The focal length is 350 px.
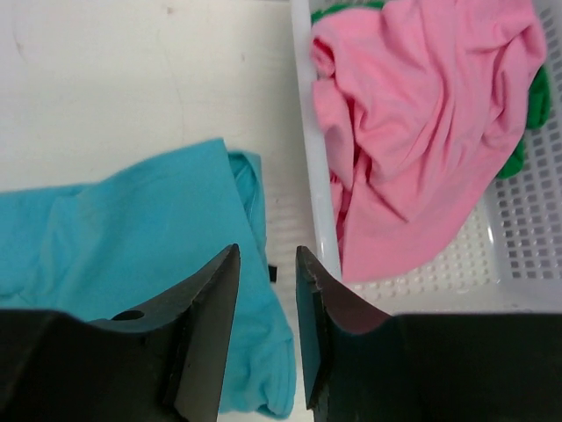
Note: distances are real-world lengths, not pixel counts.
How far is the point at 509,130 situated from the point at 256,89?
24.0 centimetres

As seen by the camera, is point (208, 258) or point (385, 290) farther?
point (385, 290)

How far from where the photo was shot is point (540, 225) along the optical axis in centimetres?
33.3

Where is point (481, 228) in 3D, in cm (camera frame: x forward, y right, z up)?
(36.4, 21.4, -1.3)

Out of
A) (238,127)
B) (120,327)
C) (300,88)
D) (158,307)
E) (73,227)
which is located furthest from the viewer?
(238,127)

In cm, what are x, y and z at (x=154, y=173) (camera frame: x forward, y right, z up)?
(28.4, -10.4, 3.5)

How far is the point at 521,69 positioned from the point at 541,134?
6.9cm

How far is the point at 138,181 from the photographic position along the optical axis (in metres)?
0.28

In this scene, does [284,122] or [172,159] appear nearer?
[172,159]

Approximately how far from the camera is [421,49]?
10.81 inches

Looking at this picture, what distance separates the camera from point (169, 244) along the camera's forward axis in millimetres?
276

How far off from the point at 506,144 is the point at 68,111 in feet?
1.30

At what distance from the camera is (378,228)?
0.960 ft

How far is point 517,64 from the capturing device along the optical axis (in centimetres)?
30.0

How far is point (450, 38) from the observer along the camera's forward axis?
28.0cm

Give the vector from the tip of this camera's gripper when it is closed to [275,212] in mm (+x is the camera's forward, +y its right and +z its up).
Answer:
(173, 1, 20)

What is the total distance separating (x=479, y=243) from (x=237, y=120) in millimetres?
282

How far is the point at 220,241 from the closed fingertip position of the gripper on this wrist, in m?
0.14

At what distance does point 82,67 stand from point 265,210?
0.678 ft

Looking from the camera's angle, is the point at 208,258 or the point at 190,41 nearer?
the point at 208,258

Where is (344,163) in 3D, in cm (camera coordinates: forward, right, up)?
(25.1, 4.6, 3.8)

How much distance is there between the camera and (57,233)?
266 mm

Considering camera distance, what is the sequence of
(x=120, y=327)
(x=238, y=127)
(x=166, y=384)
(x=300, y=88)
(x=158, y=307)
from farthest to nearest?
(x=238, y=127) → (x=300, y=88) → (x=158, y=307) → (x=166, y=384) → (x=120, y=327)

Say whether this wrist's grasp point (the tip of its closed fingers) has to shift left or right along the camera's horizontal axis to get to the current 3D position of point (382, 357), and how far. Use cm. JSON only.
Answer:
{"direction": "right", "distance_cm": 1.8}

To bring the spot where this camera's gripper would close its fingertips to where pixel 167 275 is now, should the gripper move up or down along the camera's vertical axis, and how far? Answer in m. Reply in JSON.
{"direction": "down", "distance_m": 0.030}

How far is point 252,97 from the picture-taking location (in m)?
0.33

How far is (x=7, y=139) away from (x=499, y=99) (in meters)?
0.42
